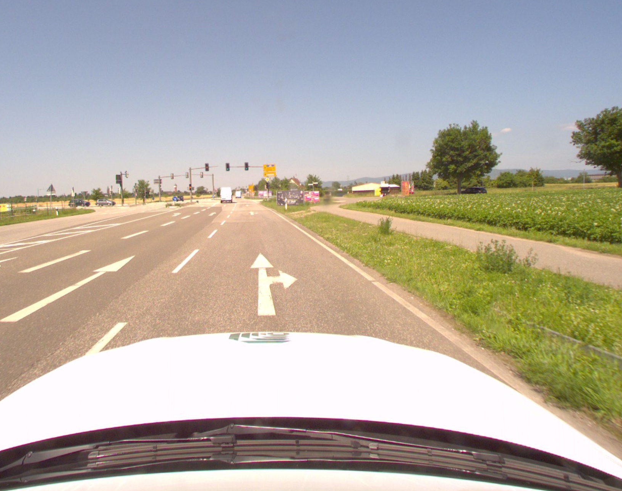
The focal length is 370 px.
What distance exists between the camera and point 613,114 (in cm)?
5948

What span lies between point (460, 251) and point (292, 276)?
4.37m

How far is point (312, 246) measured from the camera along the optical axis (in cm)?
1066

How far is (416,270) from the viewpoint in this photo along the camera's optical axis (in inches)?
284

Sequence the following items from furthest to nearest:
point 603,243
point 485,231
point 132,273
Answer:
point 485,231 > point 603,243 > point 132,273

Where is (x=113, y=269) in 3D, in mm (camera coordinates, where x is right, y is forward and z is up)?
(-4129, 7332, -528)

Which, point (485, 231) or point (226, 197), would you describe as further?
point (226, 197)

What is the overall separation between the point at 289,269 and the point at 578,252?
25.1ft

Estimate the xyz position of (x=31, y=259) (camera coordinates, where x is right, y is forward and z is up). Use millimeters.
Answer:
(-7045, 8505, -389)

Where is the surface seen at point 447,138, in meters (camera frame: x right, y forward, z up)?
(20.10, 58.04, 16.11)

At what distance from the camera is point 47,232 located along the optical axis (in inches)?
604

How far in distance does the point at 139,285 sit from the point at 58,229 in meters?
14.6

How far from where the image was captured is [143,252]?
378 inches

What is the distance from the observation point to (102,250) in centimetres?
993

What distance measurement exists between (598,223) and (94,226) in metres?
20.9

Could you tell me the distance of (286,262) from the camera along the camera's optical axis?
840 cm

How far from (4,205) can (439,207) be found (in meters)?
43.9

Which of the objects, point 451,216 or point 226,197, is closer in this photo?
point 451,216

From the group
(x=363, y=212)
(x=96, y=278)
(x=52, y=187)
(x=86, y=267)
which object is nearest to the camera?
(x=96, y=278)

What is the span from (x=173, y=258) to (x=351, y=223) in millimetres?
10788

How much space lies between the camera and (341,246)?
1039 centimetres

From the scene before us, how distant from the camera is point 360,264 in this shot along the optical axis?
315 inches

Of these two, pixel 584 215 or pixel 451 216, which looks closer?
pixel 584 215
